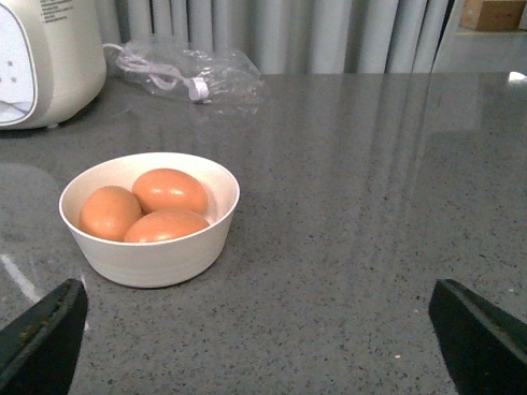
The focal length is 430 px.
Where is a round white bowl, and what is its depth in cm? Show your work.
Position in the image: (160, 264)
Opposite edges: (63, 220), (230, 220)
Apparent size = 230 − 63 = 167 px
Real size ≈ 10.3 cm
Depth = focal length × real size / apparent size = 430 × 10.3 / 167 = 26.5 cm
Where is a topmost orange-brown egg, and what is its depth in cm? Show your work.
Position in the image: (162, 189)
Opposite edges: (132, 191), (204, 191)
Apparent size = 204 − 132 = 72 px
Real size ≈ 5.2 cm
Depth = focal length × real size / apparent size = 430 × 5.2 / 72 = 31.1 cm
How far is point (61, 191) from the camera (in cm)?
37.8
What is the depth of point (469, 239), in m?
0.310
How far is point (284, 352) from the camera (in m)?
0.227
